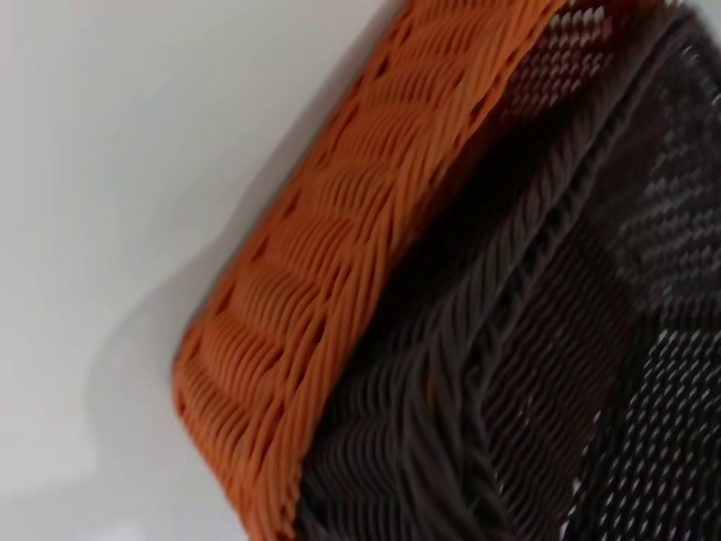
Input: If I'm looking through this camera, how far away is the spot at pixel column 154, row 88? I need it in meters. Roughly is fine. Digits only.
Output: 0.24
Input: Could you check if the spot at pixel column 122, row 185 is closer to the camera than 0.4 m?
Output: yes
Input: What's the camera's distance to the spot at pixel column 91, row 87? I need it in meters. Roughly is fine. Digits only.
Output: 0.22
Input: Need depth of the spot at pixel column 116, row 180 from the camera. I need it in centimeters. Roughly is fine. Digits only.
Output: 24
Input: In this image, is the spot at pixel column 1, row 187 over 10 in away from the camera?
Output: no
